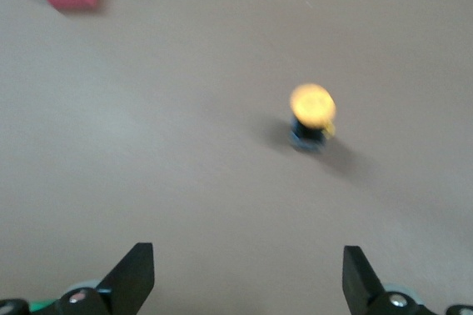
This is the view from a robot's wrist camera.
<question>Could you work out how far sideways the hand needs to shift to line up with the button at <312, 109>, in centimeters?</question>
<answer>4.7 cm right, more or less.</answer>
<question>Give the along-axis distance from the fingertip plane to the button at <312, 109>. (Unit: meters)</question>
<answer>0.118 m along the approach axis.</answer>
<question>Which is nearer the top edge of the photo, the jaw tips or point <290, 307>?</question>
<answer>The jaw tips are nearer the top of the photo than point <290, 307>.</answer>
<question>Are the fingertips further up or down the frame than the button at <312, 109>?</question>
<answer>The fingertips are further down in the frame.</answer>
